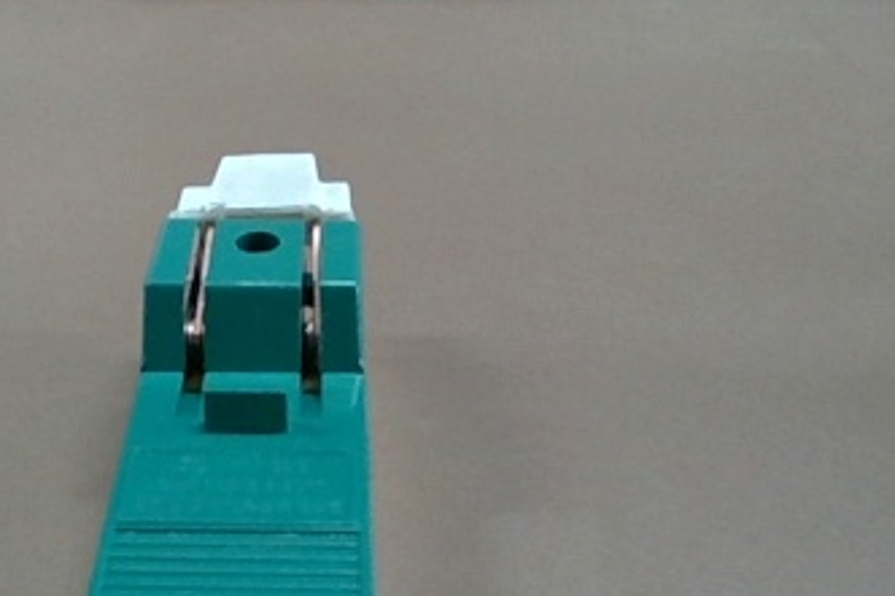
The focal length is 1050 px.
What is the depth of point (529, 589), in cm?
19.7
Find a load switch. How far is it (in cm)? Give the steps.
Location: (235, 527)
Edges: (117, 475), (370, 475)
Size in the image = 370 - 117 = 253 px
Actual size ≈ 4.3 cm
Depth = focal length · actual size / size in the image = 1050 · 4.3 / 253 = 17.8 cm
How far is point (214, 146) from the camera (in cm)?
36.6
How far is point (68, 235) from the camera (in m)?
0.311
